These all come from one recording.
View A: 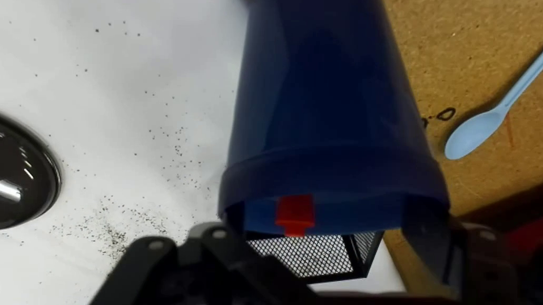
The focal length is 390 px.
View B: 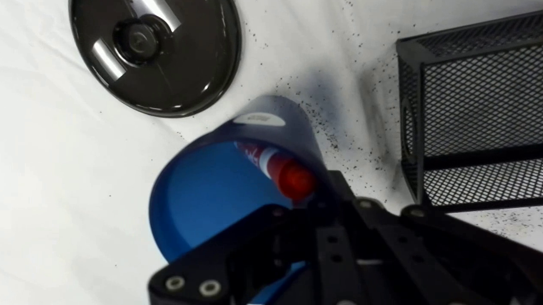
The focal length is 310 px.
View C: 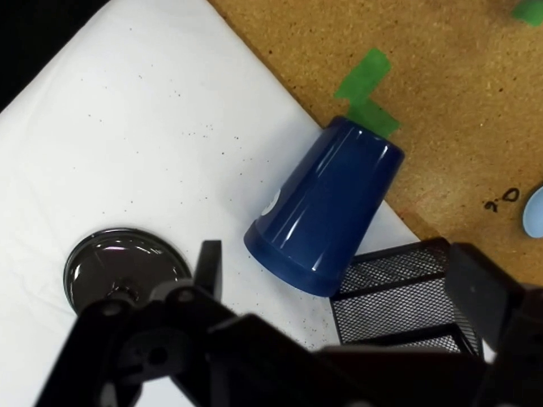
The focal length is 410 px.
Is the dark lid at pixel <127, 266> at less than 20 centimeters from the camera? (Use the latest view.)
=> no
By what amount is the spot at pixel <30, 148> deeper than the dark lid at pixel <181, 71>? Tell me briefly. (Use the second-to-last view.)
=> 6.6 centimeters.
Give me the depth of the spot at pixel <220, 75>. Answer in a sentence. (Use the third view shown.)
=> It's about 32.4 centimeters away.
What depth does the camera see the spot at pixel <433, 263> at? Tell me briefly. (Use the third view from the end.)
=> Somewhere near 14.2 centimeters.
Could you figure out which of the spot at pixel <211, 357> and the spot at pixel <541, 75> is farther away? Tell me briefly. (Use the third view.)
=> The spot at pixel <541, 75>, by depth.
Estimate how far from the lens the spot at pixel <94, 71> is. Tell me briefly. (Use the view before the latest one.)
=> About 22.3 centimeters.
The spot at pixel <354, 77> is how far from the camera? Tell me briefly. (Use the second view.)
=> About 21.8 centimeters.
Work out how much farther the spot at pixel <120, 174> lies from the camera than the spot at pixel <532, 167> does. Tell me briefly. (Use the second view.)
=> About 7.2 centimeters further away.
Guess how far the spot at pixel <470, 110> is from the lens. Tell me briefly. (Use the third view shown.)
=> 33.9 centimeters.
